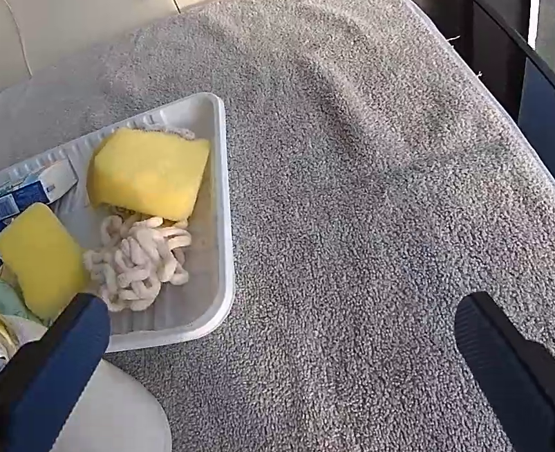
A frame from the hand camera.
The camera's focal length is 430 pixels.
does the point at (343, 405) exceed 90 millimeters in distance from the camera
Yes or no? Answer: yes
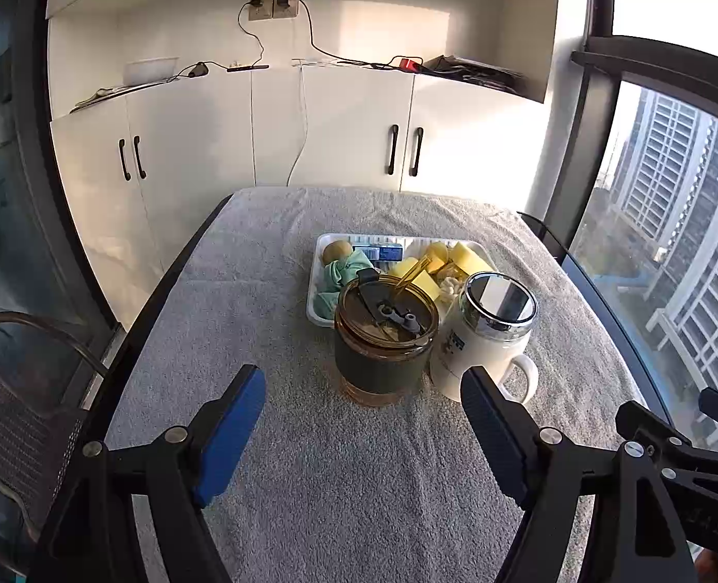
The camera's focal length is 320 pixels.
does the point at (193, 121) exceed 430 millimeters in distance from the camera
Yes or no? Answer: yes
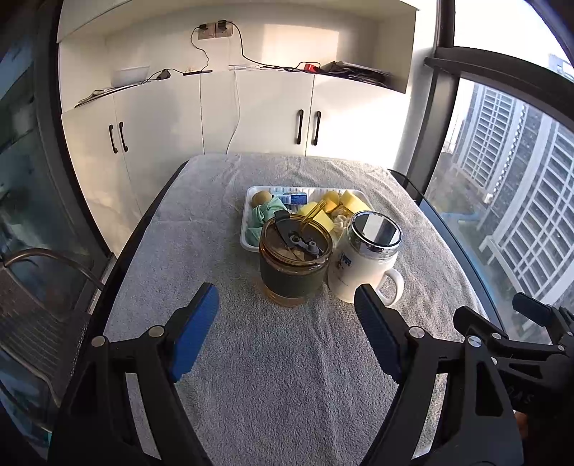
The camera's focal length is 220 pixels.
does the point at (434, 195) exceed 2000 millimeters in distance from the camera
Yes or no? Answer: no
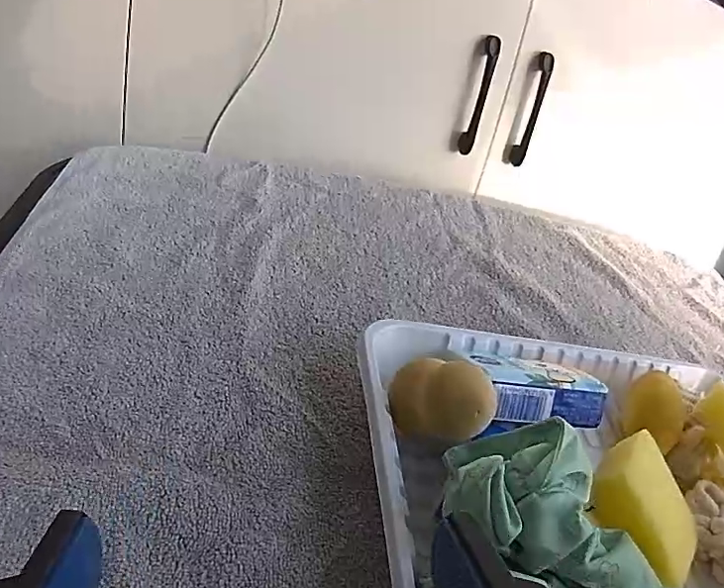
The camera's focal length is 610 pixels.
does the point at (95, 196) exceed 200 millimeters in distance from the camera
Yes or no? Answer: yes
